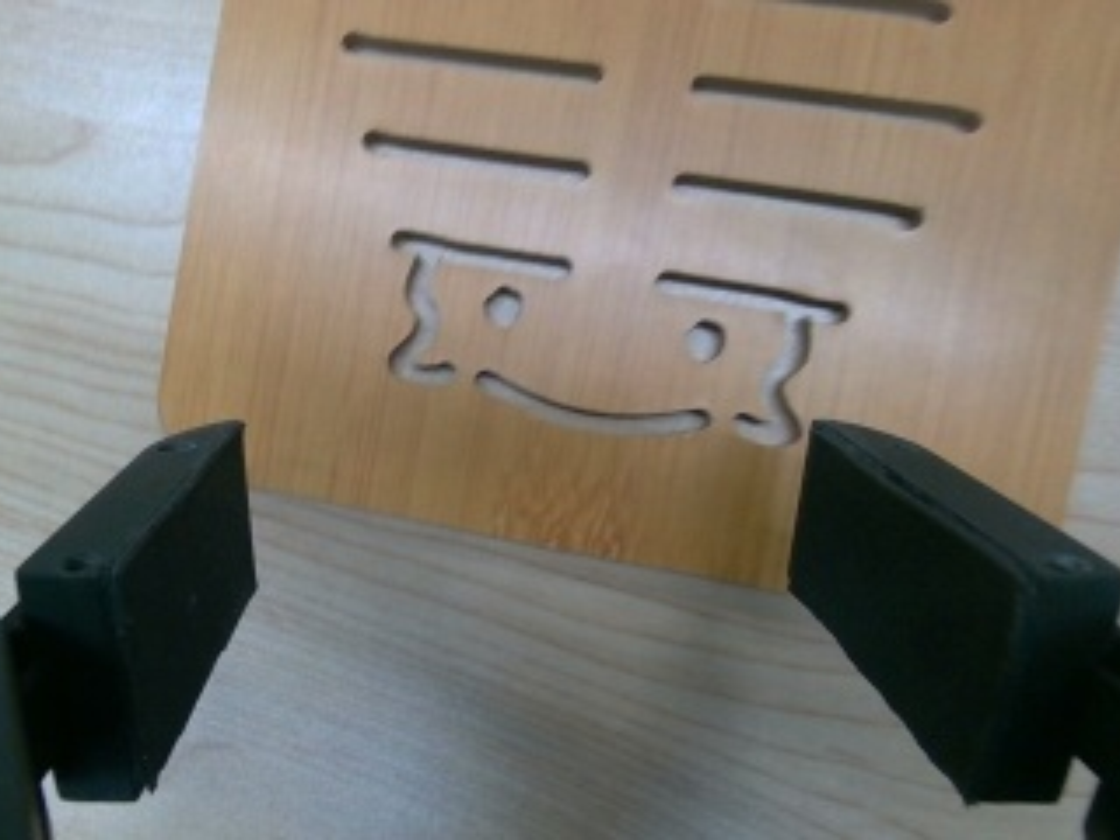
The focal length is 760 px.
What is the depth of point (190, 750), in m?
0.13
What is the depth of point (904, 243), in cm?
11.3
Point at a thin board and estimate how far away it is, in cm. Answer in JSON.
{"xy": [603, 236], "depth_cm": 11.9}
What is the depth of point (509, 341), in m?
0.12
